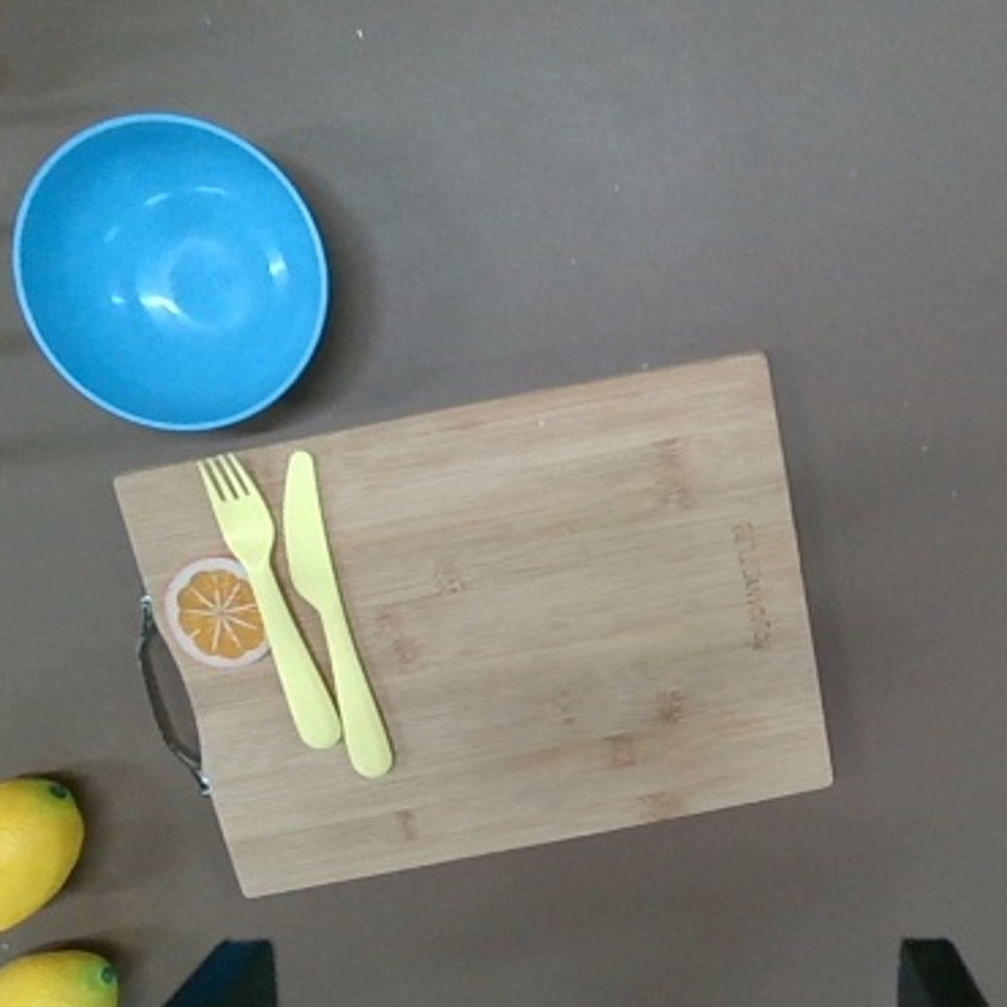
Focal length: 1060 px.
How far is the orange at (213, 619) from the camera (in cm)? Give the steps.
Actual size: about 5.4 cm
Edge pixels: (197, 562), (227, 664)
Apparent size = sqrt((227 - 197)^2 + (664 - 562)^2) = 106 px
Depth = focal length * actual size / apparent size = 1060 * 5.4 / 106 = 54.0 cm
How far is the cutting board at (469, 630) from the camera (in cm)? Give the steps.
Actual size: about 32.1 cm
Edge pixels: (186, 684), (799, 569)
Apparent size = sqrt((799 - 186)^2 + (684 - 569)^2) = 624 px
Depth = focal length * actual size / apparent size = 1060 * 32.1 / 624 = 54.5 cm
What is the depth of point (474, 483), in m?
0.527
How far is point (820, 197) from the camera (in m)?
0.518
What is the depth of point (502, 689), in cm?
55.3
